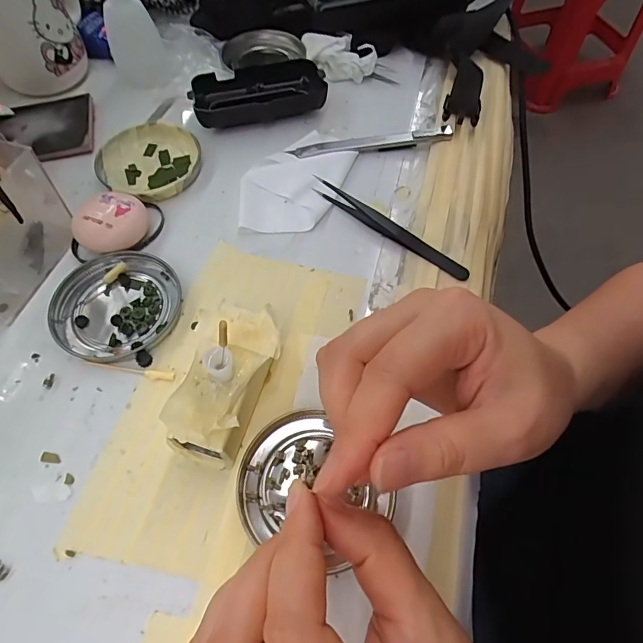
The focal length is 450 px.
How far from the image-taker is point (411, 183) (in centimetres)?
34.5

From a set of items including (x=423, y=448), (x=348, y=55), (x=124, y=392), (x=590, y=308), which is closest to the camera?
(x=423, y=448)

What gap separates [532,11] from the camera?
167.9cm

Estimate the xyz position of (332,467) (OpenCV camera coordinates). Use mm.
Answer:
(4, 47, 142)

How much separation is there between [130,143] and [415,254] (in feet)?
0.812

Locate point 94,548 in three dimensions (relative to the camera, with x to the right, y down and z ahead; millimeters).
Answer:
(-113, 113, 221)

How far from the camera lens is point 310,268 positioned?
1.007ft

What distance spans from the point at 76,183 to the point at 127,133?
0.196ft

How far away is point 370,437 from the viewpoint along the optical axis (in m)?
0.143

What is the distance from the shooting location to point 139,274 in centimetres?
30.2

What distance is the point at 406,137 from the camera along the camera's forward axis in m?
0.360

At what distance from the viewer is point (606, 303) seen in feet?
0.955

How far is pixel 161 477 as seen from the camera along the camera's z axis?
23.8 centimetres

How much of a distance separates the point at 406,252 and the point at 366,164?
0.093m

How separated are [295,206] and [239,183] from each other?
0.049m

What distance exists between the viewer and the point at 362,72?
404 mm

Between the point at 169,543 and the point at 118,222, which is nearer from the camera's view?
the point at 169,543

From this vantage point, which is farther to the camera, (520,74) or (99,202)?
(520,74)

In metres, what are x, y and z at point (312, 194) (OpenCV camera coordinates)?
(-0.007, -0.096, 0.338)

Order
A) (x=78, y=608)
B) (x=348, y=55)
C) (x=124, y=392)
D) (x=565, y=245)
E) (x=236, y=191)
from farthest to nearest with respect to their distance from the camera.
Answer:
1. (x=565, y=245)
2. (x=348, y=55)
3. (x=236, y=191)
4. (x=124, y=392)
5. (x=78, y=608)

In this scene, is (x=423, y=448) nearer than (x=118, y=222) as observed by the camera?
Yes

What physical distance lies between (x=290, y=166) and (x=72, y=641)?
320mm

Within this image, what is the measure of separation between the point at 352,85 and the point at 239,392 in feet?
1.043
